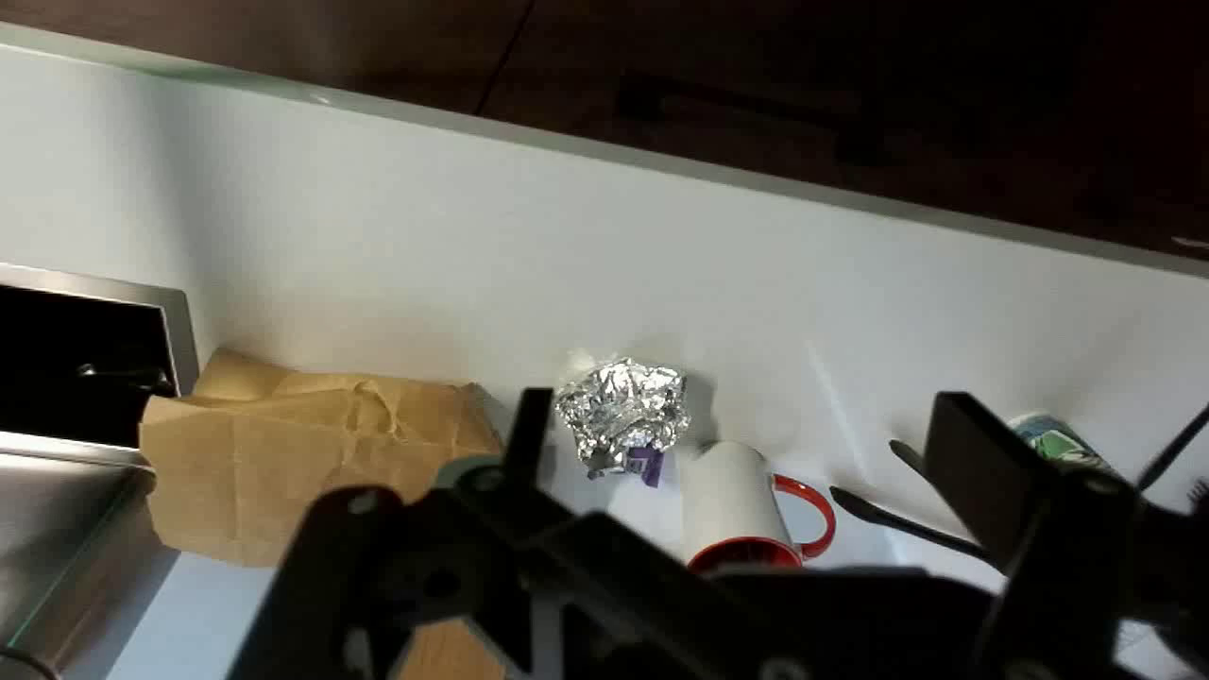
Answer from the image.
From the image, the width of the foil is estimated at ten centimetres.
